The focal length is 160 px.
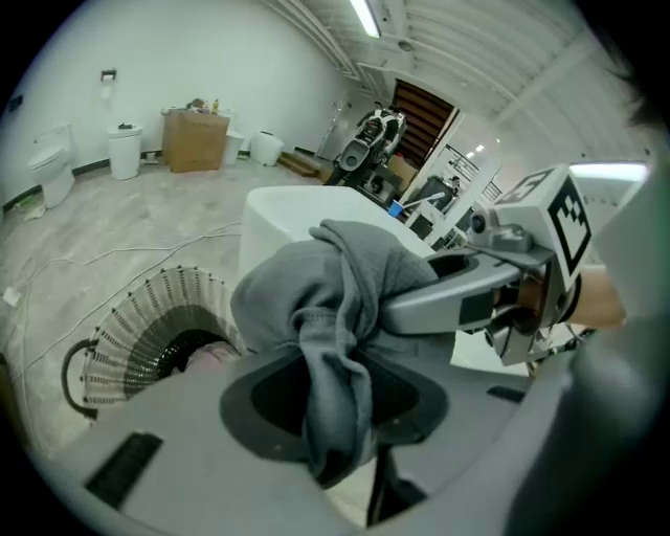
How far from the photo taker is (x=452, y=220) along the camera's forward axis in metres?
2.246

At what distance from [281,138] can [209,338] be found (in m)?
3.643

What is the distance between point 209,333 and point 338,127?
5117 millimetres

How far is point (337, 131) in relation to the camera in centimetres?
353.9

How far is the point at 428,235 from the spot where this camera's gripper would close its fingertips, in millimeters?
2690

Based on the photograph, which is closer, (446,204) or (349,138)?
(446,204)

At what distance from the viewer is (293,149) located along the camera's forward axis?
3057mm

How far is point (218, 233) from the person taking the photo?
862 mm

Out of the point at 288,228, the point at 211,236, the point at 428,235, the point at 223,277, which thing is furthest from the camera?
the point at 428,235

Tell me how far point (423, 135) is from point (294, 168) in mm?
2995

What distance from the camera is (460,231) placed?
2260mm

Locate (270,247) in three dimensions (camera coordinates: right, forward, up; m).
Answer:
(-0.119, 0.291, 0.040)

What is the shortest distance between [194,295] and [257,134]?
3006 mm

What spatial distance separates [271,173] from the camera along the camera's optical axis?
6.827 feet

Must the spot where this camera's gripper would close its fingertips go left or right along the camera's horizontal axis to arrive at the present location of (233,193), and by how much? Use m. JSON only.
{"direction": "left", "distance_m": 0.936}

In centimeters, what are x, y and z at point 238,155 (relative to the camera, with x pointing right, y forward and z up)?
(-161.3, 211.7, 193.2)

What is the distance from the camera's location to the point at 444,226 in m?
2.349

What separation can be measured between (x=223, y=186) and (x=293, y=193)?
4.611ft

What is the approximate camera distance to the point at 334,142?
375.2cm

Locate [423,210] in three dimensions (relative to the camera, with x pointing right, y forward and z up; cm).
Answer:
(136.8, 211.5, 86.8)

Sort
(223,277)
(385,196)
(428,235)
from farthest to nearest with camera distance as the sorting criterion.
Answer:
1. (385,196)
2. (428,235)
3. (223,277)

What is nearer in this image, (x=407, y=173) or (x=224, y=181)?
(x=224, y=181)

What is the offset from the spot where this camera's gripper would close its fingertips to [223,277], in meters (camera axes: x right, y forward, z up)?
(-0.554, 0.589, 0.005)

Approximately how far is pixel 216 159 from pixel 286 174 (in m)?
1.188

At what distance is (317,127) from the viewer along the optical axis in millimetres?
3065

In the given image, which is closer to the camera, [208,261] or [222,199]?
[208,261]
